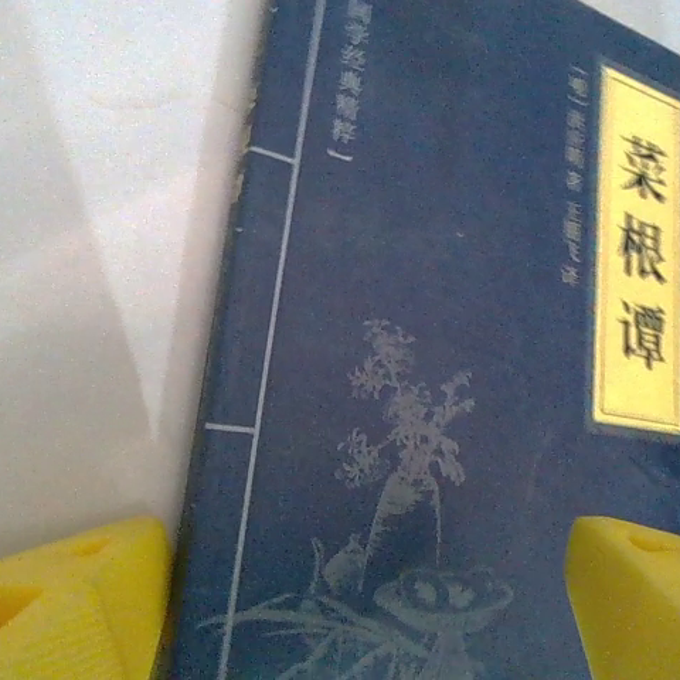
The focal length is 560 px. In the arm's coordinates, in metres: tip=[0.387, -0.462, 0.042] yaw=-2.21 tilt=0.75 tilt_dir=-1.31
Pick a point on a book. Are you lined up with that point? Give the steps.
Book: at (466, 357)
Spot straight below the gripper: (355, 540)
Gap right in the image ~ 0.025 m
Gap up in the image ~ 0.032 m
Image right, in the arm's axes = (cos(yaw), sin(yaw)) = (cos(-2.21), sin(-2.21)) = (-0.597, -0.803)
Image up, in the arm's axes = (-sin(yaw), cos(yaw)) = (0.803, -0.597)
Move = gap right * image right + gap up * image up = 0.025 * (-0.597, -0.803) + 0.032 * (0.803, -0.597) = (0.011, -0.039) m
Target = tip + move = (0.387, -0.462) + (0.011, -0.039) = (0.398, -0.501) m
Distance to move = sqrt(0.011**2 + (-0.039)**2) = 0.041 m
Lined up (within 0.02 m)? 0.041 >= 0.02, so no
